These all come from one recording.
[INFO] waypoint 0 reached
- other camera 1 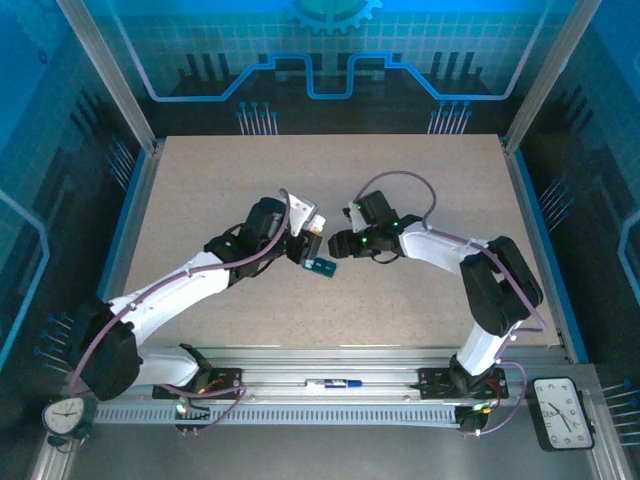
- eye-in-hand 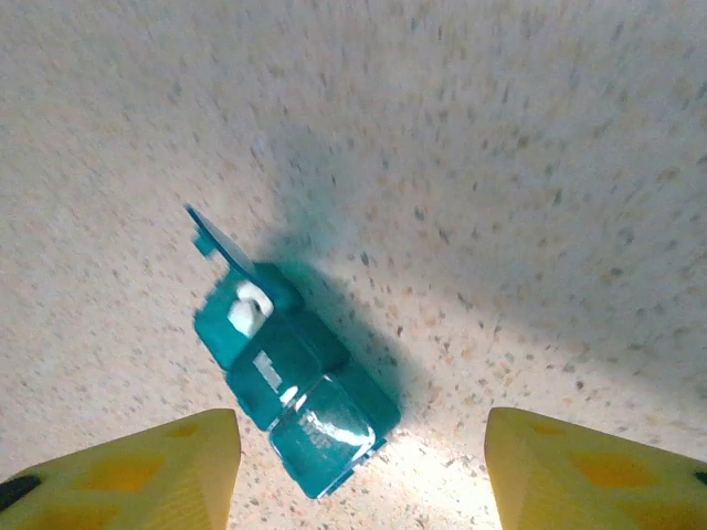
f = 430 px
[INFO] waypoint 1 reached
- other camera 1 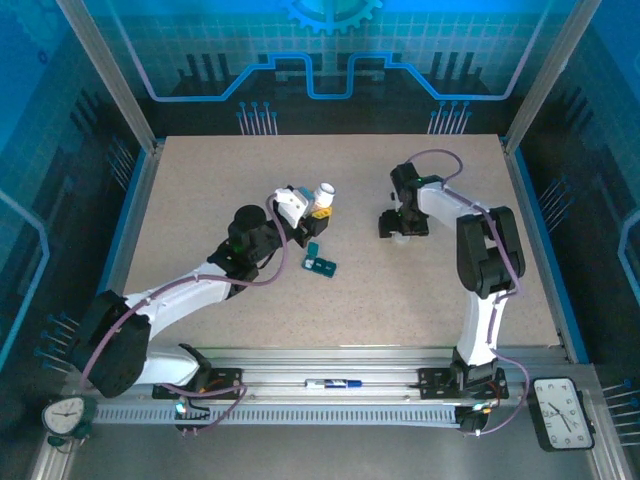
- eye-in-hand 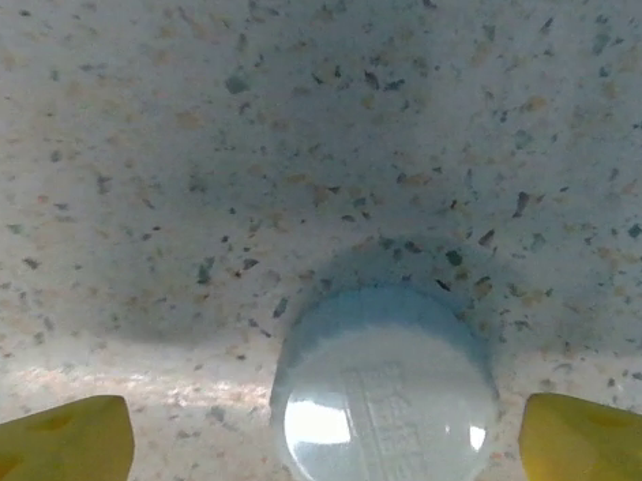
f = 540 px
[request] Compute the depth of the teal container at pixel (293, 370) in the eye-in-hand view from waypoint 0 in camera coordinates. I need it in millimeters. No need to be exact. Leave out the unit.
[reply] 151
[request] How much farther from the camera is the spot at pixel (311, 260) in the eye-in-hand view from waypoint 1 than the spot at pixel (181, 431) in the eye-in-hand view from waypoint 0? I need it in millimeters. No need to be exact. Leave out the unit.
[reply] 23
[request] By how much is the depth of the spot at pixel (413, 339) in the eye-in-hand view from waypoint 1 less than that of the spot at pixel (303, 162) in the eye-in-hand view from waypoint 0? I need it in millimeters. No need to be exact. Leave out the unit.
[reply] 85
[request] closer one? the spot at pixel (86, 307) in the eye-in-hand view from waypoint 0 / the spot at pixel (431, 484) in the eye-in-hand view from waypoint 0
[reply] spot at pixel (431, 484) in the eye-in-hand view from waypoint 0
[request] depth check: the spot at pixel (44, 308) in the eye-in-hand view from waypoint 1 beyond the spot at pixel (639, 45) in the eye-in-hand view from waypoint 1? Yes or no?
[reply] yes
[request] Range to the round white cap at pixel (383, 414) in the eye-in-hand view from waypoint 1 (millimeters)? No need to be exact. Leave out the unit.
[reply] 94
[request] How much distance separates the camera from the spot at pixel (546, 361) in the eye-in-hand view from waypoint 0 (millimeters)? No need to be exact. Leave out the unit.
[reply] 133
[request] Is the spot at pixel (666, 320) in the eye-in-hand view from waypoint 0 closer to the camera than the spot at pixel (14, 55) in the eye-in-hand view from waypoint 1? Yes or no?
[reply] no
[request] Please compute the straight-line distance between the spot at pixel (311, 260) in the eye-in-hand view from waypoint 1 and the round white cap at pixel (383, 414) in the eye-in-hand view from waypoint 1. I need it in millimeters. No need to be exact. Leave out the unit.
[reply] 31
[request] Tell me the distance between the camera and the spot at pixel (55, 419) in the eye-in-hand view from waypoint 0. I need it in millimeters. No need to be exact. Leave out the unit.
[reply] 266
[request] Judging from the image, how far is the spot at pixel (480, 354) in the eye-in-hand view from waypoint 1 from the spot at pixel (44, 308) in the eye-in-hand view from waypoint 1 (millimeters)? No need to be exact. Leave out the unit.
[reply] 86
